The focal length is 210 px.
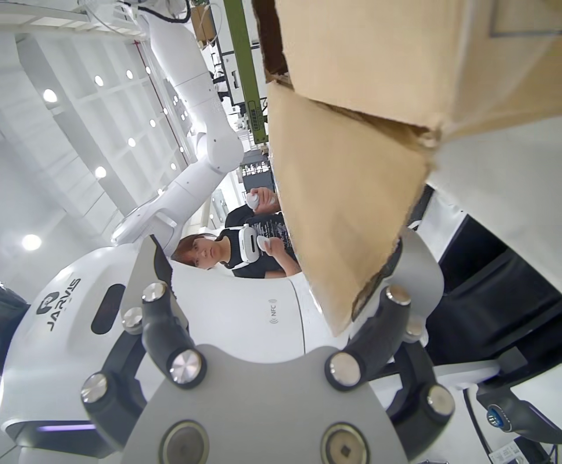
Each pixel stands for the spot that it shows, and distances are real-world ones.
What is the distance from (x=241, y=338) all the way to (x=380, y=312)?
0.849 ft

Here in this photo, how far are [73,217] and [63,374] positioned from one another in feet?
16.84

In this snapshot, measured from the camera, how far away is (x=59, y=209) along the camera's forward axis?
3.60 metres

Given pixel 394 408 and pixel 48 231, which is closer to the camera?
pixel 394 408

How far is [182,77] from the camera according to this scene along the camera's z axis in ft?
1.29

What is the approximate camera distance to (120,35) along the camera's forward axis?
5330mm

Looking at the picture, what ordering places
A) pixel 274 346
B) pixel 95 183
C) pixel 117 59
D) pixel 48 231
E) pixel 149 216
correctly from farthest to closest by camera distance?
pixel 117 59 > pixel 95 183 > pixel 48 231 > pixel 149 216 > pixel 274 346

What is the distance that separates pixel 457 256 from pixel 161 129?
7739 millimetres

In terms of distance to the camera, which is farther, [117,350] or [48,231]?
[48,231]

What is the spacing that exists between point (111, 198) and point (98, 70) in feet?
9.90

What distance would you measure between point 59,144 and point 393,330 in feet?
18.48

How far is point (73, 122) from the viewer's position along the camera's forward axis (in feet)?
12.84

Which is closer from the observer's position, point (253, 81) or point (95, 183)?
point (253, 81)

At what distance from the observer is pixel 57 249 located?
11.276ft

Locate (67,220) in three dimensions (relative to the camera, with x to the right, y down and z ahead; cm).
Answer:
(-380.4, -3.8, 369.8)

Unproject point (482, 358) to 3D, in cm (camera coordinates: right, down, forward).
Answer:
(47.8, 30.7, 41.6)

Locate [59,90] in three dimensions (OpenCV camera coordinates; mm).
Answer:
(-4076, -2542, 3647)

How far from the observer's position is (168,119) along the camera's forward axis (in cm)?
674.4

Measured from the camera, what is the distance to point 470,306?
1.537 feet

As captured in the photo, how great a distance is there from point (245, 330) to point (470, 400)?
0.55 m

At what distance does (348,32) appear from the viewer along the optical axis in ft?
0.21

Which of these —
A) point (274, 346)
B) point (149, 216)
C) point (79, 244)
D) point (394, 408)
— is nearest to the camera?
point (394, 408)

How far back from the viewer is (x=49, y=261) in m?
3.29
